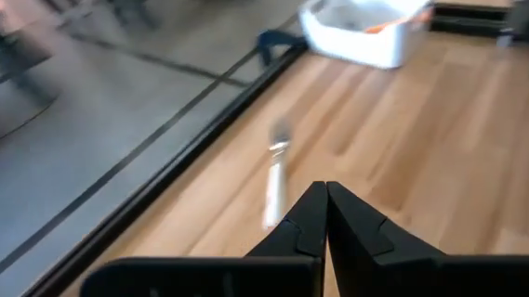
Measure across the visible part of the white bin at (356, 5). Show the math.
Actual span ≈ 21.3 cm
Edges: (301, 18), (427, 28)
Span in pixels = √((427 - 301)² + (28 - 18)²) = 126 px
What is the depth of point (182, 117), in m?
2.036
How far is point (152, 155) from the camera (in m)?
1.807
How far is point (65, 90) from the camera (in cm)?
260.1
